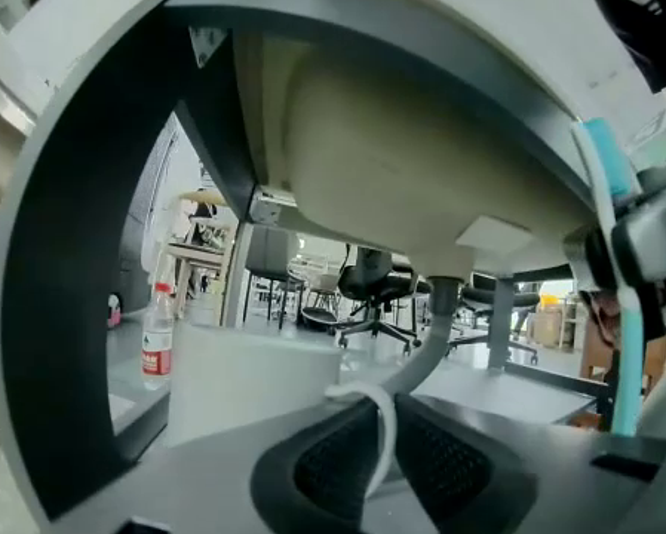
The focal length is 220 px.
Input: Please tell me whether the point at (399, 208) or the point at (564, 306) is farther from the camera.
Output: the point at (564, 306)
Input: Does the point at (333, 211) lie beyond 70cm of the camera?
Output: no
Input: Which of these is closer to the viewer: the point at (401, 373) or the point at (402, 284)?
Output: the point at (401, 373)
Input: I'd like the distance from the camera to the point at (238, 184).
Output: ~32.6cm
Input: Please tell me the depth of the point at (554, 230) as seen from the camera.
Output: ~16.9cm
